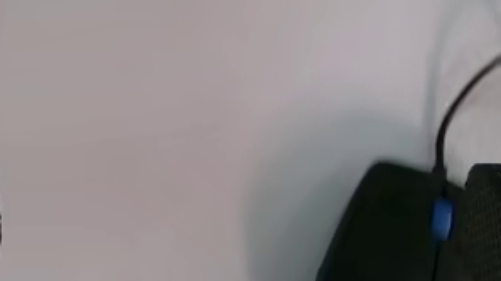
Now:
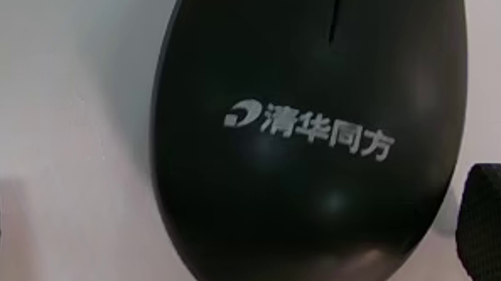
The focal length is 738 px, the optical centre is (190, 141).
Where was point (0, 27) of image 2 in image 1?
[194, 245]
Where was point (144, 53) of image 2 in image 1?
[286, 279]
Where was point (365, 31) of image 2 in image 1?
out of view
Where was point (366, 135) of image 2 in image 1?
out of view
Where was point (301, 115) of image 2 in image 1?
out of view
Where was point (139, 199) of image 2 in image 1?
out of view
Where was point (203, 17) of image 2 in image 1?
out of view
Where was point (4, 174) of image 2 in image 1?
out of view
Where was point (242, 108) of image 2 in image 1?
out of view
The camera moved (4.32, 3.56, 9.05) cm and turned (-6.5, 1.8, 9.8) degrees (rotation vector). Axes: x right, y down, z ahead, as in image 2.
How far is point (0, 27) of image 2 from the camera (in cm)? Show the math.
Match in image 1: (194, 245)
Lens distortion: small
Without the rotation = (194, 245) rotated by (6.5, -1.8, -9.8) degrees = (181, 161)
Parallax in x = 181 - 0 = 181 px
Pixels from centre = 181 - 190 = -9 px
Depth = (focal length × move right - pixels from centre × move ahead) / parallax = (738 × 4.32 - (-9) × 9.05) / 181 = (3188.16 - (-81.45)) / 181 = 3269.61 / 181 = 18.1 cm
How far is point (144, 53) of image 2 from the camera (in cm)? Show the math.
Match in image 1: (286, 279)
Lens distortion: small
Without the rotation = (286, 279) rotated by (6.5, -1.8, -9.8) degrees = (276, 178)
Parallax in x = 276 - 144 = 132 px
Pixels from centre = 276 - 190 = 86 px
Depth = (focal length × move right - pixels from centre × move ahead) / parallax = (738 × 4.32 - 86 × 9.05) / 132 = (3188.16 - 778.3) / 132 = 2409.86 / 132 = 18.3 cm
